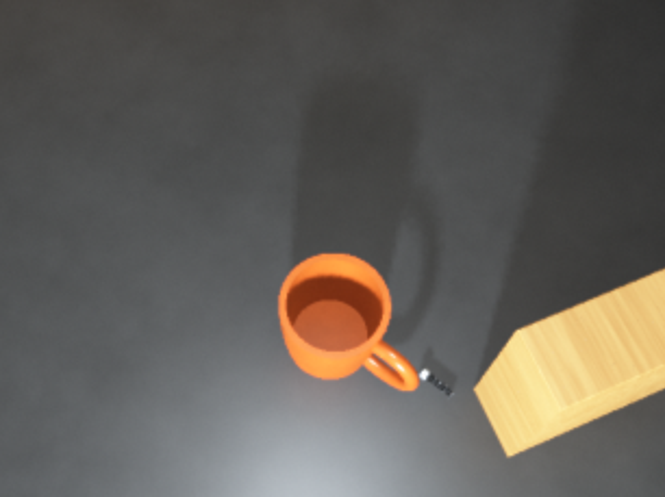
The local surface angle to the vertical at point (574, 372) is 90 degrees.
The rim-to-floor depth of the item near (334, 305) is 2.5 in.
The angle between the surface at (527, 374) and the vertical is 1 degree.
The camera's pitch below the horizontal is 66 degrees.
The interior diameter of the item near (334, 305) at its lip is 2.5 in.
